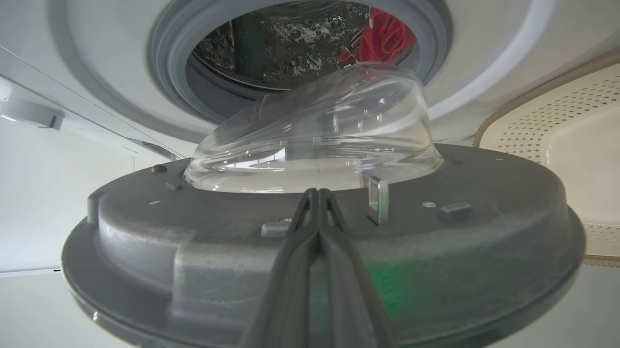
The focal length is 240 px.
Estimate the true distance between the point at 541,73 and the point at 453,25. In cm, please. Round it. Number only.
12

What distance is the point at 499,43 from the camera at, in cm? Round it. Number only.
21

What's the depth of the point at 453,25 in this frame, in cm? Round it. Number only.
19

Is the point at 554,54 set back farther from the camera than the point at 541,73?
No.

Compare the depth of the point at 484,124 and the point at 495,36. Which is farther?
point at 484,124

Depth of the point at 450,46 from the viewer, in cm? Round it. Number only.
21

Measure the point at 450,46 to the point at 554,54, straight line. In cm, please. Round it. Number only.
9

